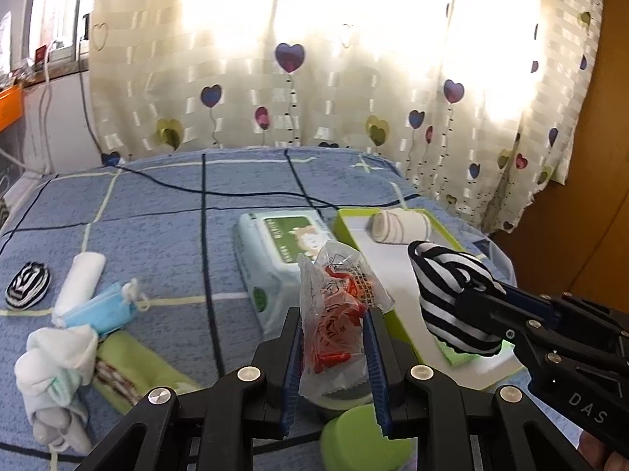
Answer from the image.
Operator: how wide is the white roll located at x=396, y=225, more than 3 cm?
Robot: yes
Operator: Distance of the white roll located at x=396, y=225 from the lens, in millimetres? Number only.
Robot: 385
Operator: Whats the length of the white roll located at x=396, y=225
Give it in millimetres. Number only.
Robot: 85
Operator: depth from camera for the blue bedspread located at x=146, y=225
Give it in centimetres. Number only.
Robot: 33.9
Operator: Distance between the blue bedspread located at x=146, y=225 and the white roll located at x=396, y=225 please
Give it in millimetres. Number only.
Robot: 334
